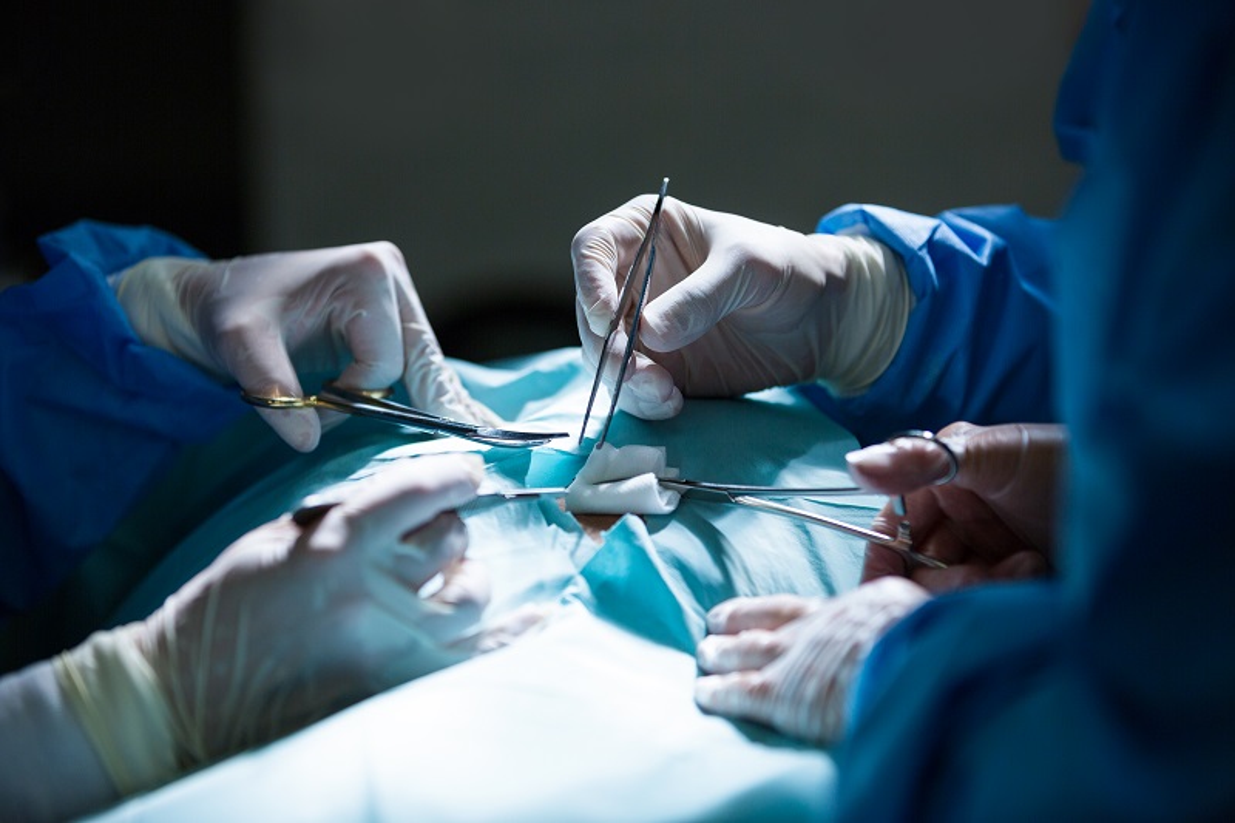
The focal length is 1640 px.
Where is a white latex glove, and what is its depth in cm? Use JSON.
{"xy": [286, 627], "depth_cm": 72.8}
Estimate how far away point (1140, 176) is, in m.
0.58
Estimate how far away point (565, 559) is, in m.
0.84
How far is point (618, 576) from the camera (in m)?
0.81
